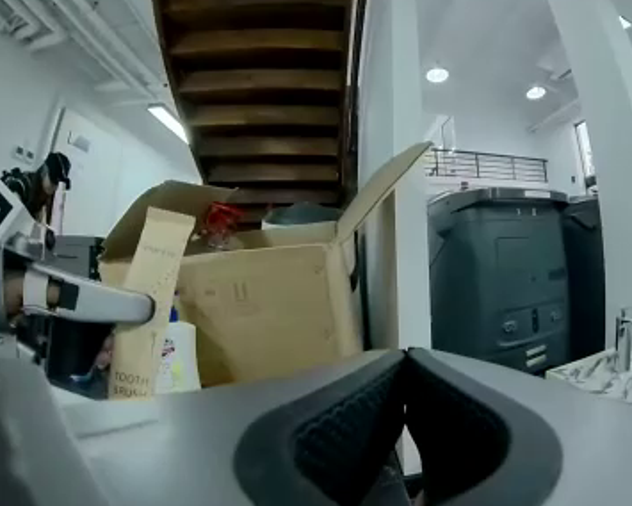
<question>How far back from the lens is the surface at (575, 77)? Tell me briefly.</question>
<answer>It's roughly 63.5 cm from the lens.</answer>
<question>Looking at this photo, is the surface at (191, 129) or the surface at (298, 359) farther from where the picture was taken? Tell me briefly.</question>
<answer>Farther: the surface at (191, 129)</answer>
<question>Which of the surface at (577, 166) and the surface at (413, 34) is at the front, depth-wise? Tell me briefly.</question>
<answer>I'd say the surface at (413, 34).</answer>
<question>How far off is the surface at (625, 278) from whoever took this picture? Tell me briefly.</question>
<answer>Approximately 53.8 cm.</answer>
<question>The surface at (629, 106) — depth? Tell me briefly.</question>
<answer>42.0 cm, roughly.</answer>
